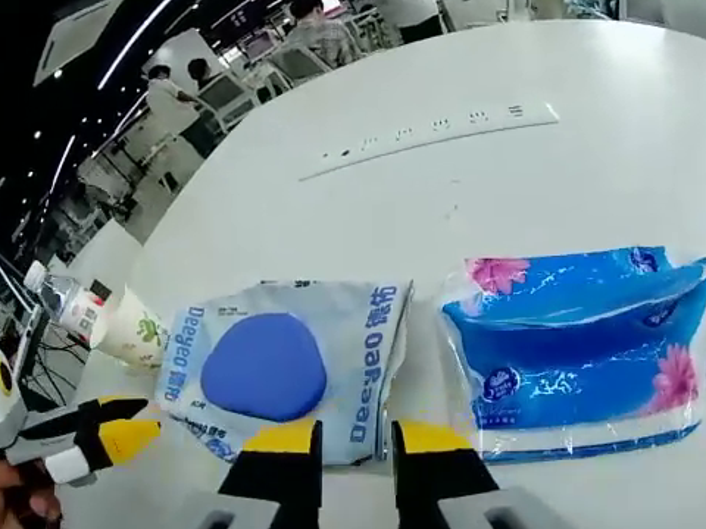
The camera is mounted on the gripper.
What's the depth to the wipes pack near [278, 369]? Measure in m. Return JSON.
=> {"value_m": 0.182}
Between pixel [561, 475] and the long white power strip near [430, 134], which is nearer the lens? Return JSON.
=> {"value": "pixel [561, 475]"}
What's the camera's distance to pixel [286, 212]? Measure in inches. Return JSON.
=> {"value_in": 13.0}
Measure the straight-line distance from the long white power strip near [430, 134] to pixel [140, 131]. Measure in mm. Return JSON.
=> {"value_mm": 5520}
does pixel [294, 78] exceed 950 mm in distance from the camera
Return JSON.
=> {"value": true}
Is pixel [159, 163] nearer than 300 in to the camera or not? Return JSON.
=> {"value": true}
